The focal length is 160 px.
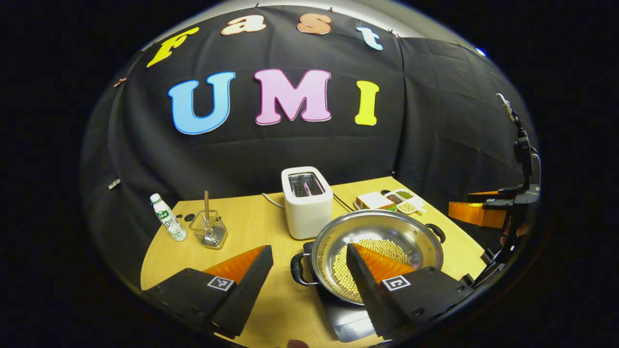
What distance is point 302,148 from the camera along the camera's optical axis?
29.10 inches

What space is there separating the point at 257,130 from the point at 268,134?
0.187ft

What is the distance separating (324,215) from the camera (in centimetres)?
38.3

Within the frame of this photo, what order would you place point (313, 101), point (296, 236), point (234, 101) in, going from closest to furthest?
point (296, 236) < point (234, 101) < point (313, 101)

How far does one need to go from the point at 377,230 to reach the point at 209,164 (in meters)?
0.73

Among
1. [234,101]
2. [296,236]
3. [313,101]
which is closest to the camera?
[296,236]

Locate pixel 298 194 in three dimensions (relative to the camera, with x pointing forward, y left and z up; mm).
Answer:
(393, 27, -49)

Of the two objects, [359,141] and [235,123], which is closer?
[235,123]

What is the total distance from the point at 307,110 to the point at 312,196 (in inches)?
19.94

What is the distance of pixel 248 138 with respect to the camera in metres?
0.65

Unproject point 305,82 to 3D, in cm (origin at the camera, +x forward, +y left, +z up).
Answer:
(59.6, 1.3, 50.6)

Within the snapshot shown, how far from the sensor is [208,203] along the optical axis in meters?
0.41

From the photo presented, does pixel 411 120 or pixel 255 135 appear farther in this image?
pixel 411 120

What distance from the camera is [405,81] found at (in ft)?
2.31

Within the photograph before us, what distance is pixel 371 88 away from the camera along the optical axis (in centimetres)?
68.4

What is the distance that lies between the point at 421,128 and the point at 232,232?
1.15 meters

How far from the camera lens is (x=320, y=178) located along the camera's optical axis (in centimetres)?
44.8

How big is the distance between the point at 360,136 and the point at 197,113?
2.744 ft

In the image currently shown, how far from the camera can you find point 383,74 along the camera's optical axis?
0.66 metres

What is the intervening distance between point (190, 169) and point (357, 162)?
89.6 cm

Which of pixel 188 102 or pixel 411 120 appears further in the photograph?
pixel 411 120

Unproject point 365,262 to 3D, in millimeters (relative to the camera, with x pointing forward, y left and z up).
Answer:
(101, -46, -77)

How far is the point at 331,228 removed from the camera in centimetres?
27.6
